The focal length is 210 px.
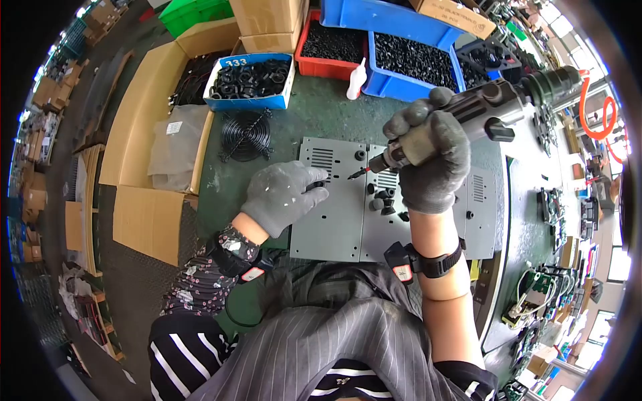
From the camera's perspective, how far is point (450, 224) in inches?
8.38

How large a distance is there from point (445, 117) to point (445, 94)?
0.046 meters

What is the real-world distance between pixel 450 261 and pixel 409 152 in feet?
0.522

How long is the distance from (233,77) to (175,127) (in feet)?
0.616

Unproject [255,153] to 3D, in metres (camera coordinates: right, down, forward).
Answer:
(-0.117, -0.092, 0.336)

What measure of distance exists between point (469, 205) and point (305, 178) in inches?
13.73

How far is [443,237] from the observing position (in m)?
0.211

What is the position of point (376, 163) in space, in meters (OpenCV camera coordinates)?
(0.062, -0.049, 0.228)

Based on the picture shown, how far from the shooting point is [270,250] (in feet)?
1.586

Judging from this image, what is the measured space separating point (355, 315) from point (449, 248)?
0.468 ft

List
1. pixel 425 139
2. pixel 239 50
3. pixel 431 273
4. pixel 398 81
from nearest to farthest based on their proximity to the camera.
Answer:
pixel 425 139 → pixel 431 273 → pixel 398 81 → pixel 239 50

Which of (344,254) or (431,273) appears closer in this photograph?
(431,273)

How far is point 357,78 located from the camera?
0.301 meters

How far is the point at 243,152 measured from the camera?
32.9cm

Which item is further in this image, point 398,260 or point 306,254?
point 306,254

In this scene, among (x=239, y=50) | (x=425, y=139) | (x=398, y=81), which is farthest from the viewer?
(x=239, y=50)

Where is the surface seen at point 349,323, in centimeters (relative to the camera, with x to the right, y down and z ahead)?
(3.0, 13.1, 20.2)

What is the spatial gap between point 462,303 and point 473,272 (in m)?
0.299

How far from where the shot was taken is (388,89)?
333mm

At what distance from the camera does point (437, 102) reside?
15.0 cm

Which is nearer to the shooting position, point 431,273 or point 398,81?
point 431,273

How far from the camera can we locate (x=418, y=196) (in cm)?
19.5

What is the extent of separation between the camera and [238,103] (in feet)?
1.020
